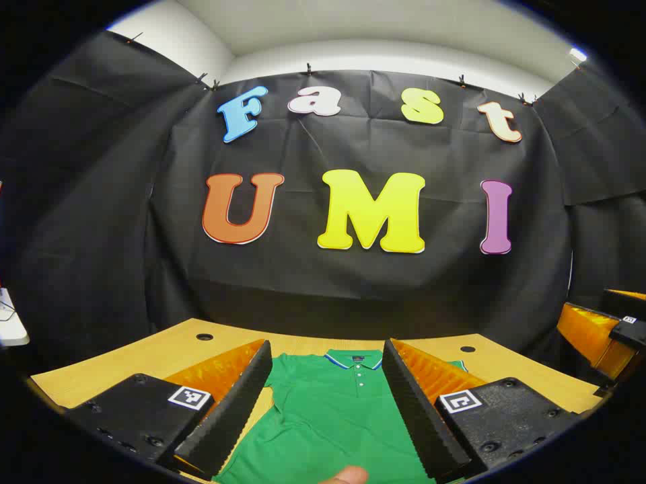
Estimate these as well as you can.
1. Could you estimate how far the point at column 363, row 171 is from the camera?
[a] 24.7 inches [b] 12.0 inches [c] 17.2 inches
[a] 24.7 inches
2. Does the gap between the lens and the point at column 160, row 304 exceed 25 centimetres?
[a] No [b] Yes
[b] Yes
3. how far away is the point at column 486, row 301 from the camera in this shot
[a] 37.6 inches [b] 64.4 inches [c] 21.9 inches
[c] 21.9 inches
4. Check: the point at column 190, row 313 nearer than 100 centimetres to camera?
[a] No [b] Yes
[b] Yes
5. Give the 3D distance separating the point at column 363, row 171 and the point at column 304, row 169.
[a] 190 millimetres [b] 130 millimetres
[a] 190 millimetres
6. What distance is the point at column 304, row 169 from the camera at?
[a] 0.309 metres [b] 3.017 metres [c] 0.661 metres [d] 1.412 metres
[c] 0.661 metres
